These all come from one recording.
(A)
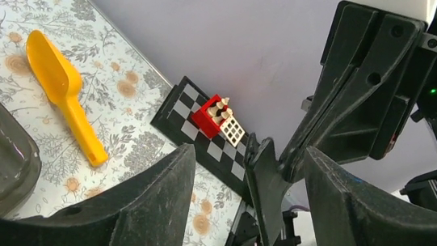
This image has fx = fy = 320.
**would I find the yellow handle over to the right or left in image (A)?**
left

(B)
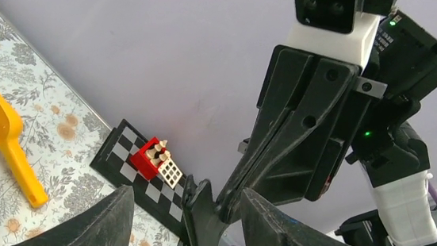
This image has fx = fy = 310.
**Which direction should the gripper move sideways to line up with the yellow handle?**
left

